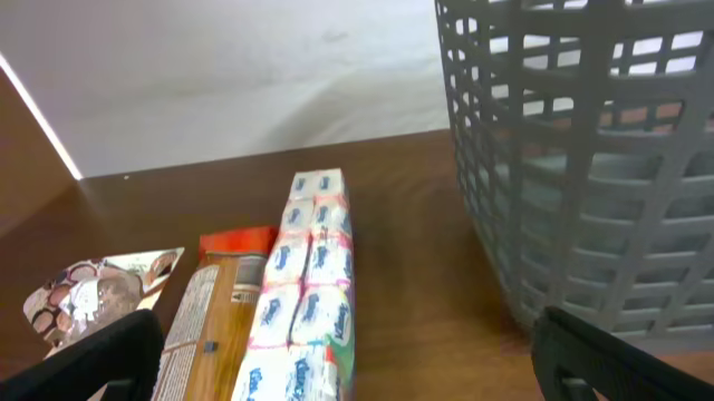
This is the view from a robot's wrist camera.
- L/R of the tan snack bag at (95, 292) w.r.t. gripper: Left.
- the white tissue multipack at (307, 301) L/R of the gripper: Left.
- the tan snack bag at (95, 292) approach depth from the gripper tips: 172 mm.
- the white tissue multipack at (307, 301) forward distance from tips along the gripper's pointing direction: 118 mm.
- axial distance tip to the orange-and-brown biscuit pack at (206, 324): 137 mm.
